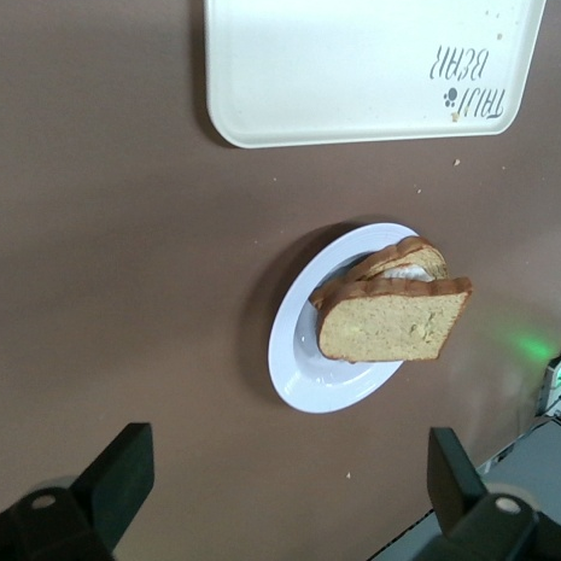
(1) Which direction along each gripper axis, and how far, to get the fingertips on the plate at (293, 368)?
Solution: 0.018 m left, 0.056 m down and 0.299 m forward.
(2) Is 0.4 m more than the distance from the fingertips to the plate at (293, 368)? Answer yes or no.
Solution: Yes.
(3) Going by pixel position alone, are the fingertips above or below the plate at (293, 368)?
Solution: Below.
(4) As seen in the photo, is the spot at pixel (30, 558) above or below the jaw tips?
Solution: Below.
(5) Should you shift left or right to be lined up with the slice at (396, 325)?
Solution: Right.
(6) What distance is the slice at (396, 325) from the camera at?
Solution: 0.463 m.
